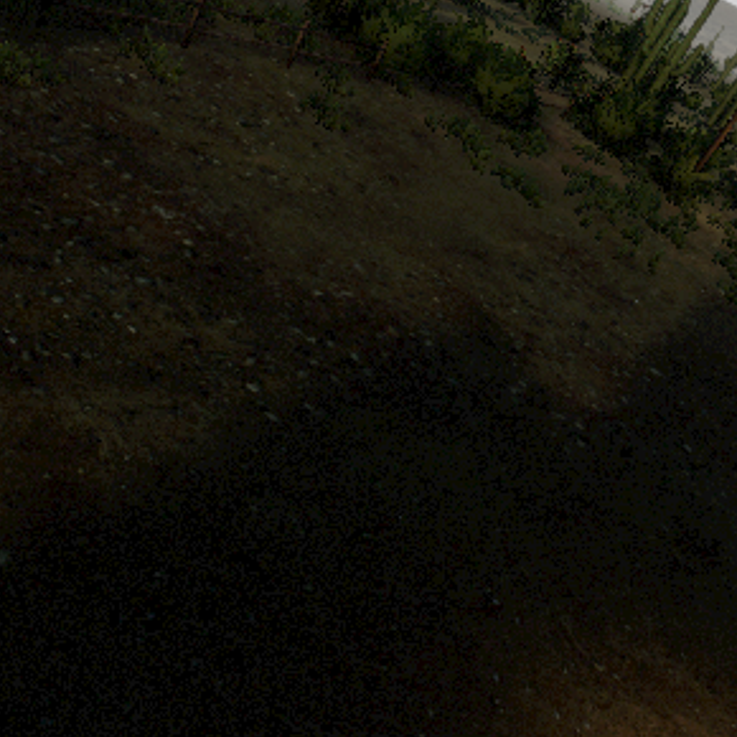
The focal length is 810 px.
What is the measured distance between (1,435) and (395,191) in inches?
335

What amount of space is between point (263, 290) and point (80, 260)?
5.78 ft

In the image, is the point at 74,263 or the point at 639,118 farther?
the point at 639,118

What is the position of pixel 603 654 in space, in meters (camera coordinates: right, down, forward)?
(1.78, 2.09, 6.25)

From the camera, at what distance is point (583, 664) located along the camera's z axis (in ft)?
19.9

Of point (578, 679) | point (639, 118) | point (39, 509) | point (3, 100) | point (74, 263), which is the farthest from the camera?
point (639, 118)

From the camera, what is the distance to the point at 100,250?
24.6 ft

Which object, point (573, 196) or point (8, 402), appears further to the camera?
point (573, 196)

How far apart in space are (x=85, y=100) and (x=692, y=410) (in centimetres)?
902

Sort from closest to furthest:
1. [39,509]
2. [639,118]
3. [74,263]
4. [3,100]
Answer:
[39,509]
[74,263]
[3,100]
[639,118]

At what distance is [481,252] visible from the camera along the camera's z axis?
1235cm

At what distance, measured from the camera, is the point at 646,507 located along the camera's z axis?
840 centimetres

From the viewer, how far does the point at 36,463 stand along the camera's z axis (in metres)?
5.19

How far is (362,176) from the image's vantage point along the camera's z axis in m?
12.4

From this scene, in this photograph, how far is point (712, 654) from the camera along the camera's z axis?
6.97 metres

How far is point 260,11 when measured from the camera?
17.2m

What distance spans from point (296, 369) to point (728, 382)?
887 cm

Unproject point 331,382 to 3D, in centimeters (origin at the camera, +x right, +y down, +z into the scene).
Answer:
(-30, 8, 727)

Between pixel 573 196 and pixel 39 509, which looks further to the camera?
pixel 573 196

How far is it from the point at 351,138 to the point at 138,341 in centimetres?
819

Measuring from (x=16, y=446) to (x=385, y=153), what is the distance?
32.8 feet

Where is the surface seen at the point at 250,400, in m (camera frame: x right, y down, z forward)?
(-0.90, 0.20, 6.51)

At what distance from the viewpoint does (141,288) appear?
717 cm
